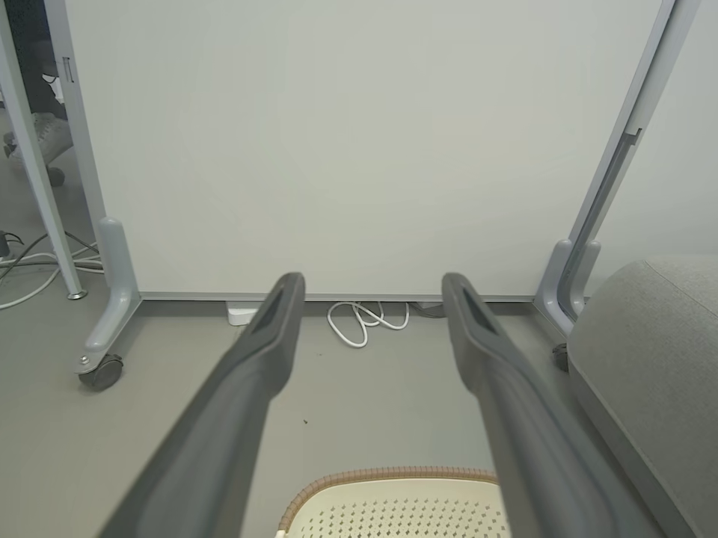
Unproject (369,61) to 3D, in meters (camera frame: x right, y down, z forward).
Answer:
(0.017, -0.345, 0.591)

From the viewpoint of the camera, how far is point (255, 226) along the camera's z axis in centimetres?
72.9

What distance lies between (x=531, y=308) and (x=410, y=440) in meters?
0.560

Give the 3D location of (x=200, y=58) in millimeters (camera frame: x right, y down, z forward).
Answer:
(-249, -331, 571)

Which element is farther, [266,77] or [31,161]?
[31,161]

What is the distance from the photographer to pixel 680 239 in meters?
0.842

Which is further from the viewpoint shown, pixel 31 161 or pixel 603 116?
pixel 31 161

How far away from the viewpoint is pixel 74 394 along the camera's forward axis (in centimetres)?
65.3

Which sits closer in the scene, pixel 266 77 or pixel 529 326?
pixel 266 77

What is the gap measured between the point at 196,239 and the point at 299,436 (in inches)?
16.43

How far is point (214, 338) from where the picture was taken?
0.794 metres

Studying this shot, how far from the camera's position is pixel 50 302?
84.8cm

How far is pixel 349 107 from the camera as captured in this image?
0.627 meters

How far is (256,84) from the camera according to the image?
597mm

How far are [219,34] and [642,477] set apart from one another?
0.911m

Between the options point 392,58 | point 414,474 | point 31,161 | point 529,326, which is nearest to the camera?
point 414,474

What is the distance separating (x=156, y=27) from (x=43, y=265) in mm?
748

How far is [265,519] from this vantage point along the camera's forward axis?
19.94 inches

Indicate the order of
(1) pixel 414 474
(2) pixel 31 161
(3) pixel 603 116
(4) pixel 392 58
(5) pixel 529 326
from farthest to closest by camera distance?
(5) pixel 529 326 > (2) pixel 31 161 > (3) pixel 603 116 > (4) pixel 392 58 > (1) pixel 414 474

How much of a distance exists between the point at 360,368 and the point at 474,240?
36.8cm

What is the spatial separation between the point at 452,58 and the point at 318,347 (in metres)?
0.615

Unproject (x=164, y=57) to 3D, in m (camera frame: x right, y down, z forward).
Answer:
(-0.301, -0.330, 0.566)

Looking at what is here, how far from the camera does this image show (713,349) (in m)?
0.406
